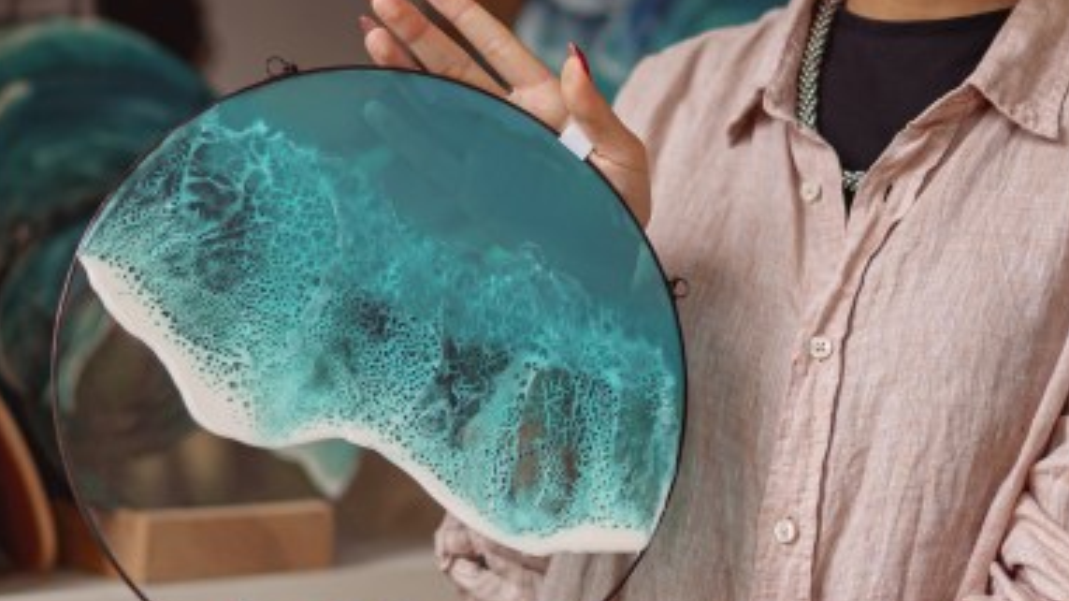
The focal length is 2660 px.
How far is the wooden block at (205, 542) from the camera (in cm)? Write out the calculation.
Edges: (107, 546), (336, 536)
Real span ≈ 14.1 cm
Span in pixels = √((336 − 107)² + (546 − 536)²) = 229 px
Depth = focal length × real span / span in pixels = 2660 × 14.1 / 229 = 163.8 cm
